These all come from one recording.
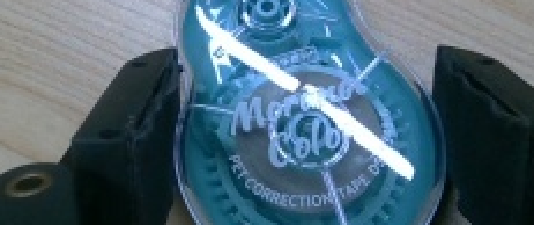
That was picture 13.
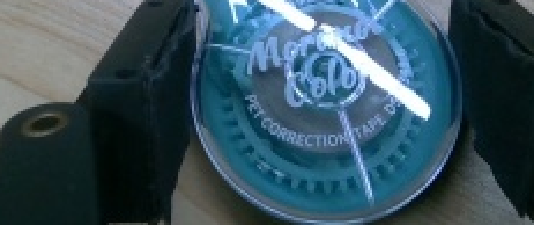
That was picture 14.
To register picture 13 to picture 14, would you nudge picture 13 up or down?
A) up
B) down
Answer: A) up
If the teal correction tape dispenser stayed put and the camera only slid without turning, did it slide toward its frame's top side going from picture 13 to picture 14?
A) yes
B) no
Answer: B) no
